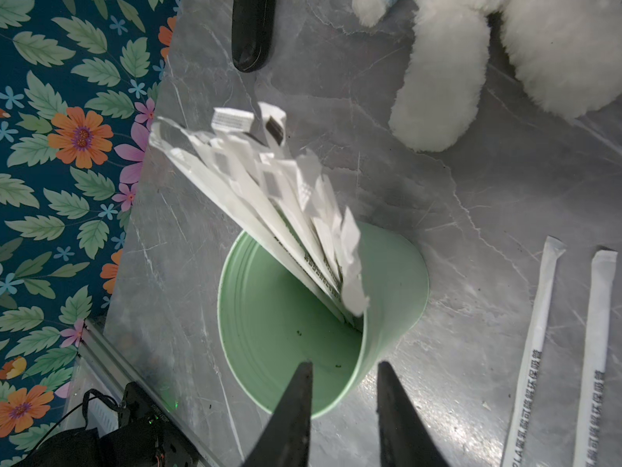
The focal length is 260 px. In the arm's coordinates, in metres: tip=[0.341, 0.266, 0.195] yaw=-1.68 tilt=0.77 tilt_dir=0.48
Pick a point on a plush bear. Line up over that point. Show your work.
Plush bear: pixel (577, 46)
Spot straight below the gripper: (369, 353)
Gap right in the image ≈ 0.114 m
Gap up in the image ≈ 0.175 m
Image right, in the arm's axes = (cos(yaw), sin(yaw)) = (cos(-1.68), sin(-1.68)) = (-0.109, -0.994)
Image up, in the arm's axes = (-sin(yaw), cos(yaw)) = (0.994, -0.109)
Move = gap right × image right + gap up × image up = 0.114 × (-0.109, -0.994) + 0.175 × (0.994, -0.109) = (0.162, -0.132) m
Target = tip + move = (0.341, 0.266) + (0.162, -0.132) = (0.503, 0.134) m
Distance to move = √(0.162² + (-0.132)²) = 0.209 m
Lined up already (within 0.02 m)? 0.209 ≥ 0.02, so no
